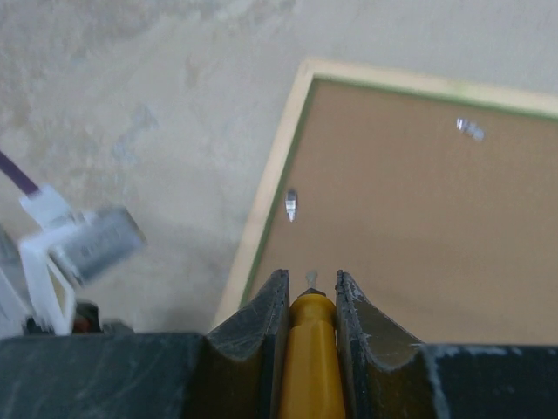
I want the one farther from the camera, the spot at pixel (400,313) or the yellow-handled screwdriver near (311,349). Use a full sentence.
From the camera's viewpoint, the farther of the spot at pixel (400,313) and the yellow-handled screwdriver near (311,349) is the spot at pixel (400,313).
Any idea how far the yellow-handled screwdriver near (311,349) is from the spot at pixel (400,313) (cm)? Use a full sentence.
The distance of the yellow-handled screwdriver near (311,349) from the spot at pixel (400,313) is about 18 cm.
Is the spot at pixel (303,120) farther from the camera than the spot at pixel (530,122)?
Yep.
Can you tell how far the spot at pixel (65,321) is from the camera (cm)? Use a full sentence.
Looking through the camera, the spot at pixel (65,321) is about 20 cm away.
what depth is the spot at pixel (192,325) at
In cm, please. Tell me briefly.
The spot at pixel (192,325) sits 30 cm from the camera.
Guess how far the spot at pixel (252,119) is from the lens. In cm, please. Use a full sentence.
The depth at the spot at pixel (252,119) is 33 cm.
